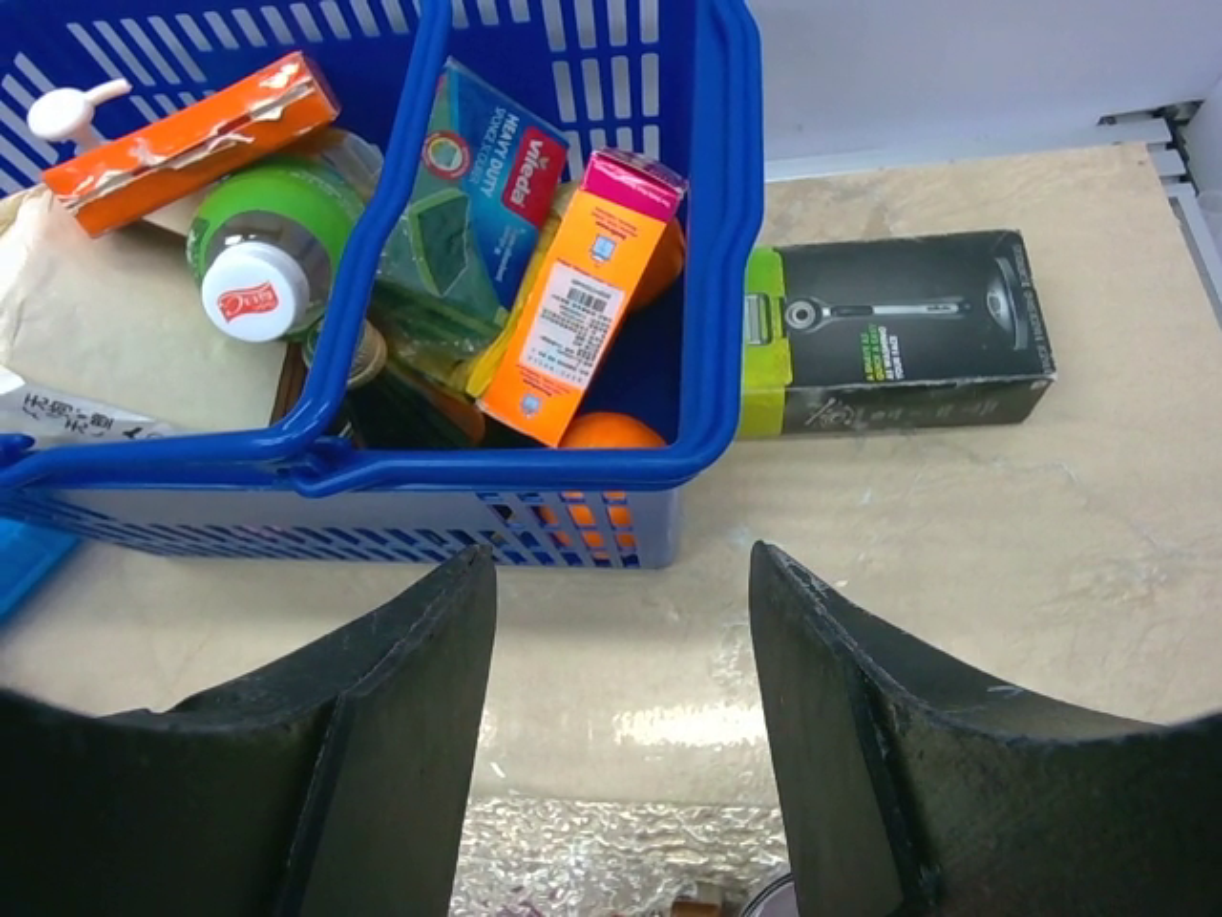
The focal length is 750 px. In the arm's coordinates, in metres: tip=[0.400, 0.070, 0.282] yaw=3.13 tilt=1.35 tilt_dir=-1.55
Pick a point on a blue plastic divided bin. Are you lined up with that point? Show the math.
Blue plastic divided bin: pixel (655, 77)
Spot straight below the gripper: (702, 740)
Offset right in the image ~ -0.001 m
Offset up in the image ~ 0.319 m
Image right, in the arm's axes = (cos(yaw), sin(yaw)) = (cos(3.13), sin(3.13)) = (-1.000, 0.012)
Image up, in the arm's axes = (-sin(yaw), cos(yaw)) = (-0.012, -1.000)
Move = offset right * image right + offset up * image up = -0.001 * (-1.000, 0.012) + 0.319 * (-0.012, -1.000) = (-0.003, -0.319) m
New position = tip + move = (0.400, 0.070) + (-0.003, -0.319) = (0.397, -0.249) m
Length of the move = sqrt((-0.003)**2 + (-0.319)**2) = 0.319 m
Lined up (within 0.02 m)? 0.319 >= 0.02, so no
